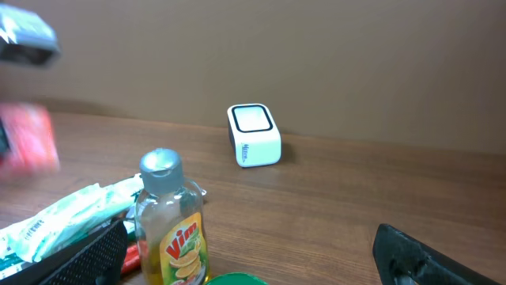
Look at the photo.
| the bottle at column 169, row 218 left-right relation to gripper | Left. |
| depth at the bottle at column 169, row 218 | 19.9 centimetres. |
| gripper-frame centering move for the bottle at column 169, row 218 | Left 6.3 centimetres; down 6.6 centimetres. |
